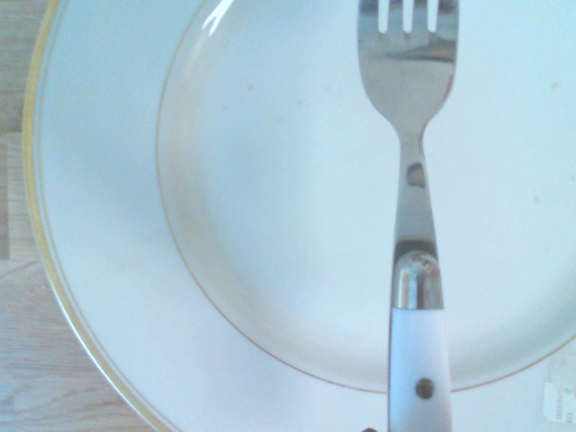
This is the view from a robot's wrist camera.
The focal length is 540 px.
Question: How far does point x=372, y=313 lie from the point of view of this shot? (in mm)
Answer: About 191 mm from the camera.

Question: Find the plate and give the pixel.
Answer: x=109, y=270

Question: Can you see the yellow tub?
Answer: No

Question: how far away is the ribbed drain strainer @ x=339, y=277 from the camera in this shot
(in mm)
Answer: I don't see the ribbed drain strainer anywhere in the frame.

